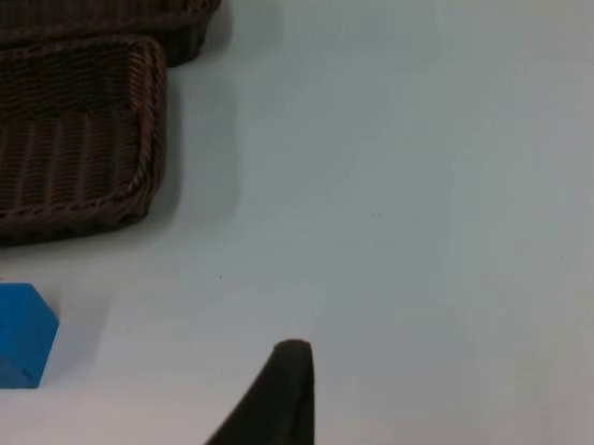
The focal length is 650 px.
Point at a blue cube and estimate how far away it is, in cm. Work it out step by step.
Location: (29, 322)
Edge pixels: (29, 284), (29, 387)
Span in the image = 387 − 284 = 103 px
Actual span ≈ 6.5 cm
Distance = focal length × actual span / span in the image = 650 × 6.5 / 103 = 41.0 cm
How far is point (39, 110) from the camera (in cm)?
56.2
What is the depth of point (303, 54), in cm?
62.4
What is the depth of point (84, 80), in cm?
55.4
